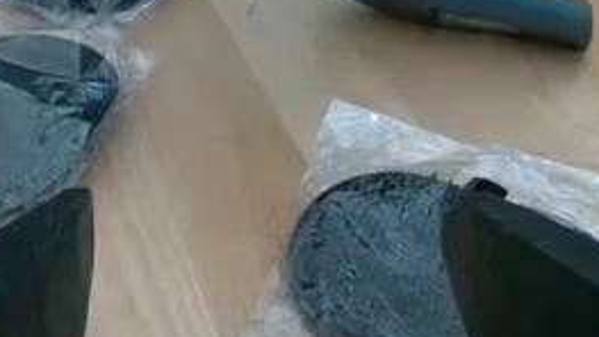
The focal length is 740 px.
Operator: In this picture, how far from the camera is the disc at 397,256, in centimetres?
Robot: Looks like 21.6 cm.
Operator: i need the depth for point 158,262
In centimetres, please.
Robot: About 21.1 cm from the camera.
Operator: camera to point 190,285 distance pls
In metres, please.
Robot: 0.205 m or so.
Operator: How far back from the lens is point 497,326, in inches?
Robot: Approximately 3.9 in.
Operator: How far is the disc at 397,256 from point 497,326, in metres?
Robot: I'd say 0.117 m.
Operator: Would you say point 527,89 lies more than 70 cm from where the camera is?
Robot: no
